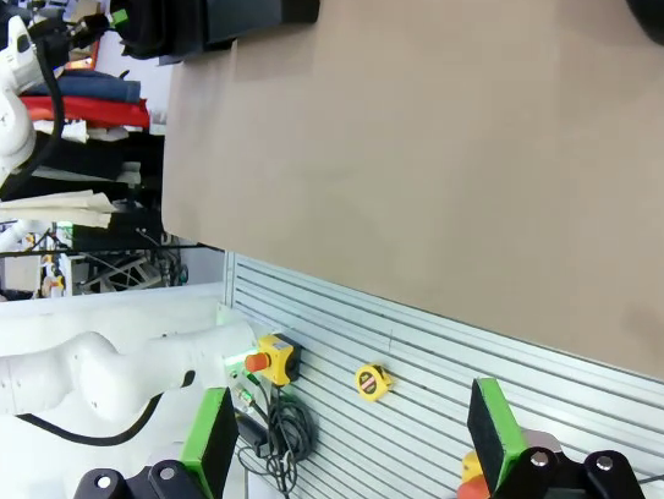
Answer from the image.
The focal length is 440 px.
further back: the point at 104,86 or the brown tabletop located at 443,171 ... the point at 104,86
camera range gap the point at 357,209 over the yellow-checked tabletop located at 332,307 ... not in view
